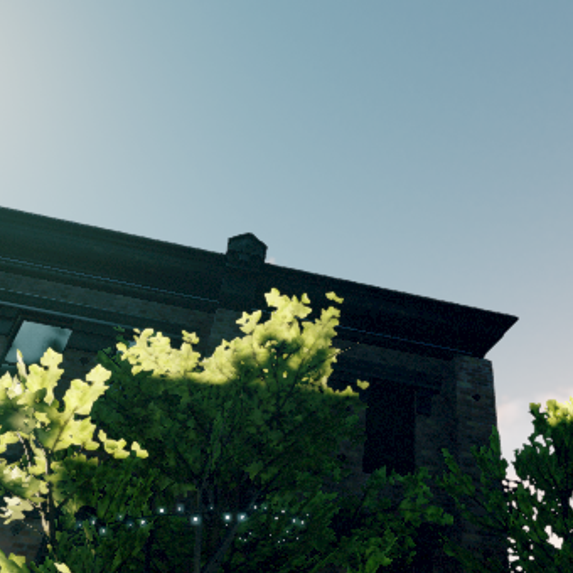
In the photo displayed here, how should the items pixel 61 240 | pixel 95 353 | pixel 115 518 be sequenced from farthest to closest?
pixel 61 240
pixel 95 353
pixel 115 518

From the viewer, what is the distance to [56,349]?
10224 millimetres

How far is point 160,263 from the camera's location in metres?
11.1

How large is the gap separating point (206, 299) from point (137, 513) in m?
6.30

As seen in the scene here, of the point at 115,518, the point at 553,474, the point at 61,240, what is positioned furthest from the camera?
the point at 61,240

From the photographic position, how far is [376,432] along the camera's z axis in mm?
10083

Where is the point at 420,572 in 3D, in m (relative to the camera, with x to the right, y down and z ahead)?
(2.24, 4.80, 8.45)

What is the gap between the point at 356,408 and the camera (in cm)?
604

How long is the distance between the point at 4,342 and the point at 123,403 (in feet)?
17.3

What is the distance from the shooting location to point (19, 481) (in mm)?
4037

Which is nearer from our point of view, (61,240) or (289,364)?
(289,364)

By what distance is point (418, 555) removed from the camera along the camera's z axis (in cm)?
861

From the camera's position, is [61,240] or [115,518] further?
[61,240]

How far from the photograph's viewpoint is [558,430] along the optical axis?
6.36 meters

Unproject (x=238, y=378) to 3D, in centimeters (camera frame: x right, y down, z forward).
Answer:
(-49, 99, 563)

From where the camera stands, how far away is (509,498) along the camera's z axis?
6873mm

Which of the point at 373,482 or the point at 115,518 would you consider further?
the point at 373,482

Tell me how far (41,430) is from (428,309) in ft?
29.0

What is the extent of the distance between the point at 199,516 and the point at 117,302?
254 inches

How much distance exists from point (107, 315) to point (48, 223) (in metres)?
2.27

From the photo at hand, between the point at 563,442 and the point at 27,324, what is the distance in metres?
9.33

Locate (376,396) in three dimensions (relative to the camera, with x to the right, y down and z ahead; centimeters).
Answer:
(183, 226, 1055)

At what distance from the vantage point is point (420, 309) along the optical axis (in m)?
11.3
